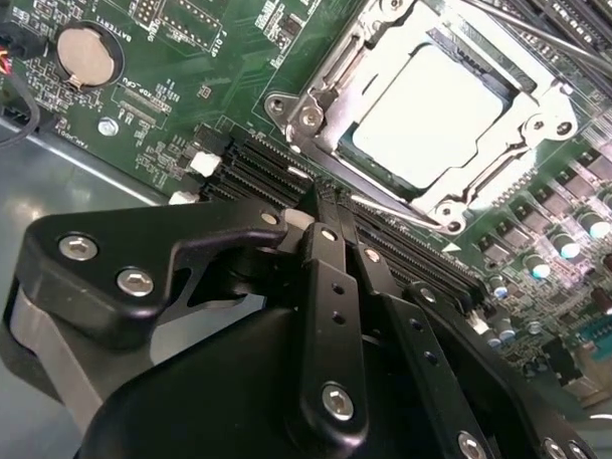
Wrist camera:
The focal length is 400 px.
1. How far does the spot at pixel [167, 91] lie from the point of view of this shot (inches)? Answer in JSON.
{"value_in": 5.9}
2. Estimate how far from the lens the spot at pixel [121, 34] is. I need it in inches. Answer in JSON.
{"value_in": 5.5}
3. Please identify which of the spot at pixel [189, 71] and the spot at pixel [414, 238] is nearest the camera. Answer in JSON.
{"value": "spot at pixel [189, 71]"}
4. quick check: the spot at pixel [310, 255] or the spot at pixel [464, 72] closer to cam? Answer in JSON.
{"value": "spot at pixel [310, 255]"}
